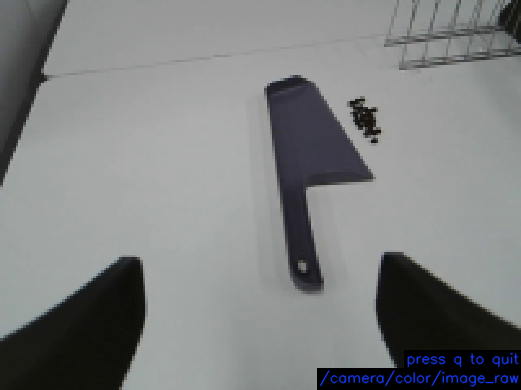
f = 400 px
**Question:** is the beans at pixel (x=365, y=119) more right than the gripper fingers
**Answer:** yes

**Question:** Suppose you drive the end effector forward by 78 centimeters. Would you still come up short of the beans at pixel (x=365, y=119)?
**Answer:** no

